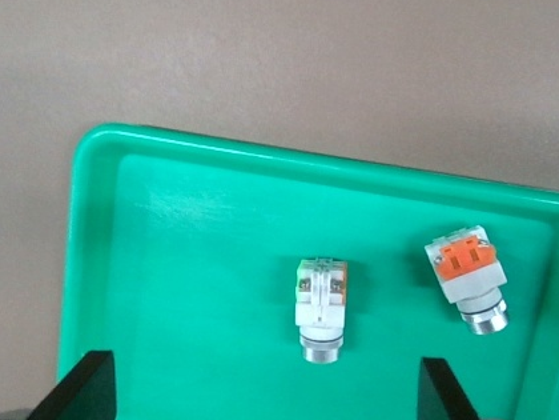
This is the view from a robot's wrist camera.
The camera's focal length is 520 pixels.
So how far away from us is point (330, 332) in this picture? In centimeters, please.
32.4
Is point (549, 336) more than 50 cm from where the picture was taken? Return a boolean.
False
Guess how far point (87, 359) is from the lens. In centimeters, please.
14.5
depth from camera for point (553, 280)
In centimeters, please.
32.4
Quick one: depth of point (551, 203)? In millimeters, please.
294
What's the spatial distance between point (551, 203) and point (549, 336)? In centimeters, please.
9.1
